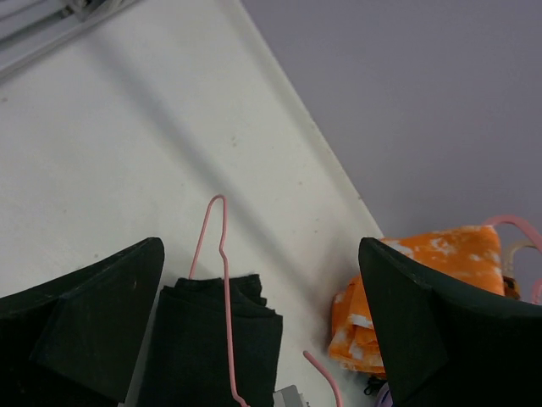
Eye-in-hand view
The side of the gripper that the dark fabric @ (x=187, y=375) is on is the left.
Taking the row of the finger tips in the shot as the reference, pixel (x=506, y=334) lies below it.
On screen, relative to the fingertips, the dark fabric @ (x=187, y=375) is lower.
